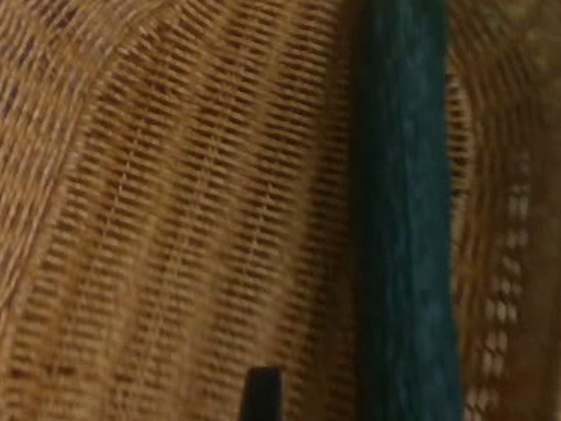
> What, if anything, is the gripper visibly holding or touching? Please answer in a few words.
Nothing that can be clearly seen.
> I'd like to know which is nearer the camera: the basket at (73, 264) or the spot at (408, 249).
The spot at (408, 249)
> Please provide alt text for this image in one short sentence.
A blurry close-up shows a long, dark green object against a brown woven wicker surface.
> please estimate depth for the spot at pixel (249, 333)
36.8 centimeters
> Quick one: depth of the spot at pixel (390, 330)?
31.8 centimeters
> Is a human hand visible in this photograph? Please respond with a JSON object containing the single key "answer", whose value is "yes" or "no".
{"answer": "no"}
